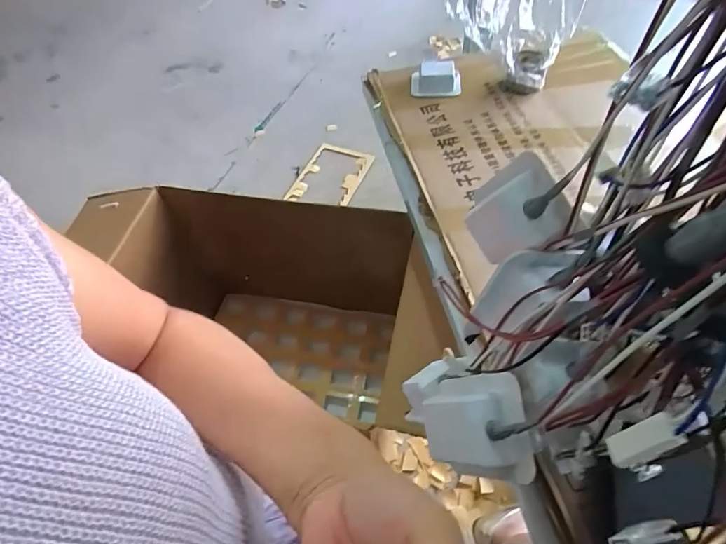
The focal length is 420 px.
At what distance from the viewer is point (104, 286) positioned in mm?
283

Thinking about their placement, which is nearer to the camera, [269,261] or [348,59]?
[269,261]

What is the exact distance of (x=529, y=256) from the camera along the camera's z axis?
26.0 centimetres

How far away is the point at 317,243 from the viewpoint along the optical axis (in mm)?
921

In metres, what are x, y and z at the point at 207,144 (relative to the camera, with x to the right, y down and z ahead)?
(-0.761, -0.621, 2.072)

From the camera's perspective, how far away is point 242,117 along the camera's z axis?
75.19 inches

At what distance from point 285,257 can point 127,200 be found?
0.343 meters

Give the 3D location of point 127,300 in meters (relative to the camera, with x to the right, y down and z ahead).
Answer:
(-0.167, 0.020, 0.300)

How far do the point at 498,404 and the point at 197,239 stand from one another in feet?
2.845

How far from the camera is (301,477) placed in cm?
23.2

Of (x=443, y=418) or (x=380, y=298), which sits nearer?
(x=443, y=418)

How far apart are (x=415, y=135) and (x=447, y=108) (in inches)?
3.18

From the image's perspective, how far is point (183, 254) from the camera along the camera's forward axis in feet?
3.374

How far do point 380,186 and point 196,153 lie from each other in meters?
1.177

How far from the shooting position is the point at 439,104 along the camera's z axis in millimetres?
681

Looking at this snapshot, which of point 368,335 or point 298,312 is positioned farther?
point 298,312

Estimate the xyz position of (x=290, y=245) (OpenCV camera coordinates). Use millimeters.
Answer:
(-163, -59, 954)

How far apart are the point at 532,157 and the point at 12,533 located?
1.076 ft

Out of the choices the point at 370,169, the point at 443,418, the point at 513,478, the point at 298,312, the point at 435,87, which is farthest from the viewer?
the point at 370,169

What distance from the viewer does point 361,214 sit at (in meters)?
0.800

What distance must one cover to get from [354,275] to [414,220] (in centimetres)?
43.8

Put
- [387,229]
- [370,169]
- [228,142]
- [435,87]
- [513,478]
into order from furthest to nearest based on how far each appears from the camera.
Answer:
[228,142] > [370,169] > [387,229] > [435,87] > [513,478]

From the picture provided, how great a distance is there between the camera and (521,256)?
26.0 centimetres
